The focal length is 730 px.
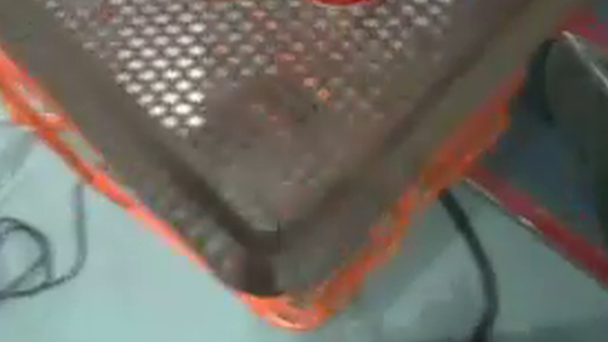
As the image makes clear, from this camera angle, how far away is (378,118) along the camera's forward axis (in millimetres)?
420

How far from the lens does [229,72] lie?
42.9 centimetres

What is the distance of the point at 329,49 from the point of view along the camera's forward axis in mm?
430

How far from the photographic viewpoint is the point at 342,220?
0.333 m

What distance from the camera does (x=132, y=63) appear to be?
433 mm

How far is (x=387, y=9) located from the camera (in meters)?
0.433

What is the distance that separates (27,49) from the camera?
34.7 cm

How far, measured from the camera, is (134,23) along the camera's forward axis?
0.437 m

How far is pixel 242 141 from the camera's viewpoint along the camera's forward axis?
1.383 ft
